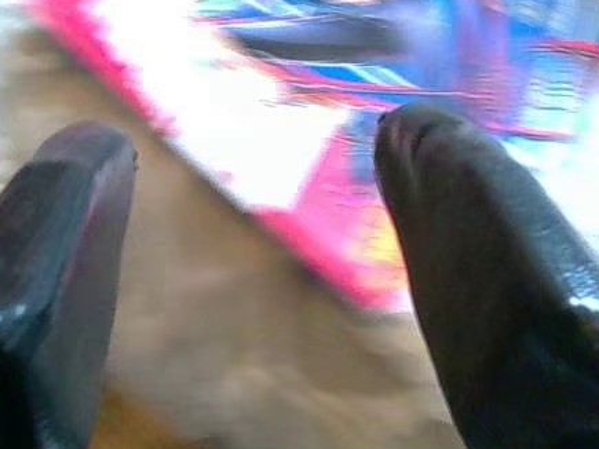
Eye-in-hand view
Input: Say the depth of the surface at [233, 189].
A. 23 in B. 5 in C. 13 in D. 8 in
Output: D
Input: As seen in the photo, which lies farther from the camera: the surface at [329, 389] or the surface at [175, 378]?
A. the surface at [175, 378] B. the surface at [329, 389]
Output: A
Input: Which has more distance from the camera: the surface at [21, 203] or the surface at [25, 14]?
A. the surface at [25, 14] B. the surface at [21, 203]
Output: A
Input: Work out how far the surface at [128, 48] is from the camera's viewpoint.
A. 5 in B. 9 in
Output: B
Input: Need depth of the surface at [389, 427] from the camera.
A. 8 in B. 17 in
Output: A
